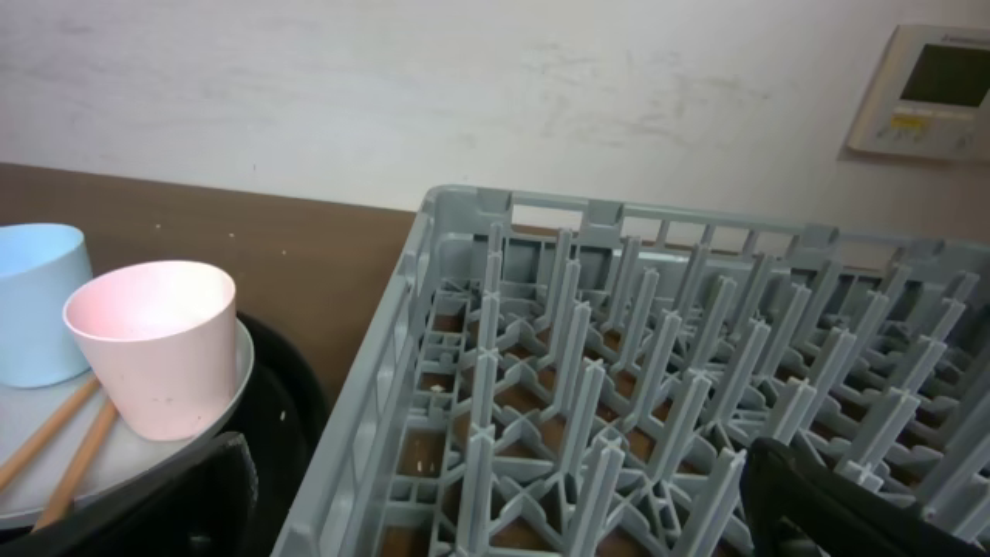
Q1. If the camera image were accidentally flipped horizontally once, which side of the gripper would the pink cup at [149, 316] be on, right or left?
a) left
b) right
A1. b)

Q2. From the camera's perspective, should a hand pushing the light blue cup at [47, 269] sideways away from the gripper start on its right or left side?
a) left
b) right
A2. b)

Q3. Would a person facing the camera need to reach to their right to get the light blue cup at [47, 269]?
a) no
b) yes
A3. b)

